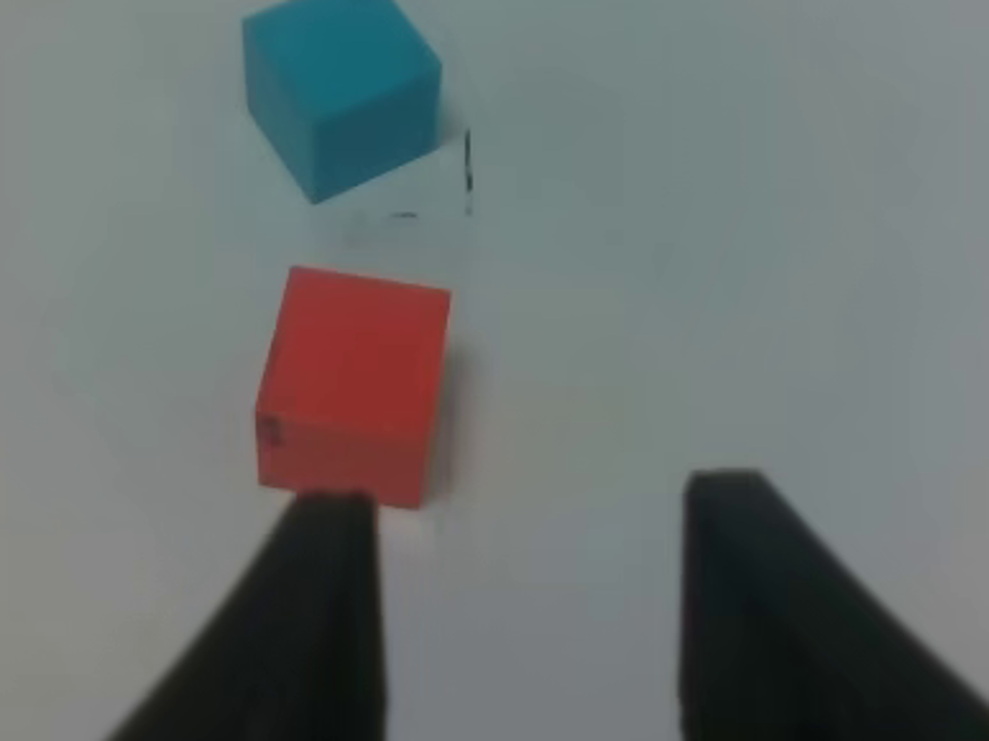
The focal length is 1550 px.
[request] Starting from the middle of the photo, should the arm slide left or right to touch the cyan-blue cube at 343,77? Return JSON.
[reply] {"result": "left"}
[request] The cyan-blue cube at 343,77 should sit in the middle of the final image. Adding canvas is not allowed, only trimming: which side, right or left? Return JSON.
[reply] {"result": "right"}
